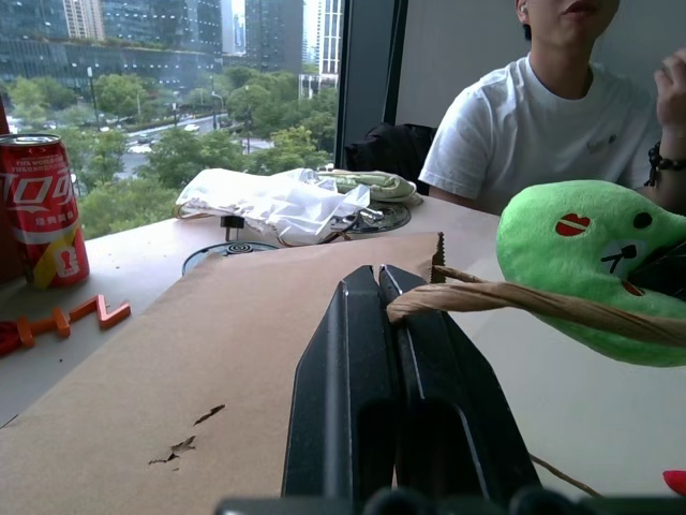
[request] For this image, determine the depth of pixel column 71, row 199. Tell me briefly.
[reply] Pixel column 71, row 199 sits about 414 mm away.
[request] How far are pixel column 207, row 319 and pixel column 423, row 219 from each other? Tell me briefly.
[reply] My estimate is 550 mm.
[request] Pixel column 265, row 243 vs pixel column 100, row 429: is the first one farther from the camera? Answer yes or no.
[reply] yes
[request] Which of these is closer to the viewer: pixel column 152, row 330 or pixel column 423, row 219? Tell me briefly.
[reply] Pixel column 152, row 330, I think.
[request] What is the true 3D distance from pixel column 381, row 141 to pixel column 71, row 199? Tell me briefly.
[reply] It comes to 731 mm.
